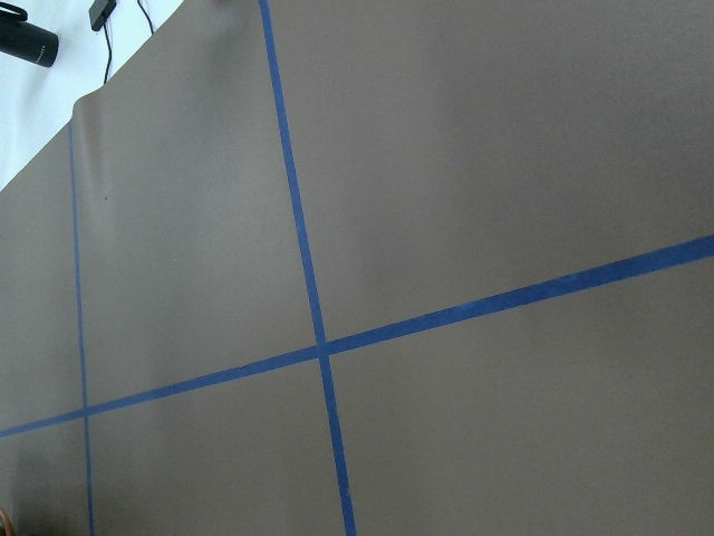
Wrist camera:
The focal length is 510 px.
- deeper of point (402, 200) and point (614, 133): Point (402, 200)
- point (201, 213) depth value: 0.507 m
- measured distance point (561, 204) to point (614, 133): 0.046 m
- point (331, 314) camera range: 0.393 m
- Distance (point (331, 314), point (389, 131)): 0.143 m
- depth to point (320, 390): 0.395 m
